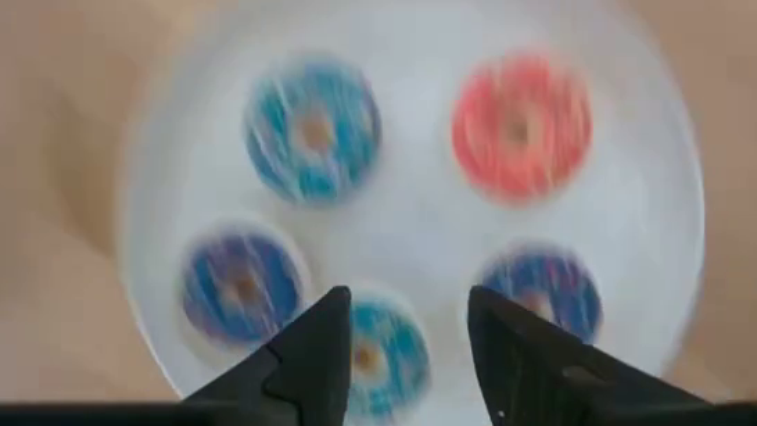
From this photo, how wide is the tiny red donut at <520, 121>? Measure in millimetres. Roughly 45 mm.
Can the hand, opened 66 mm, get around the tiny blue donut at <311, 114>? Yes.
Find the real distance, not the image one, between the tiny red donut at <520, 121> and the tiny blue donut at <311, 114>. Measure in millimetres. Roughly 68 mm.
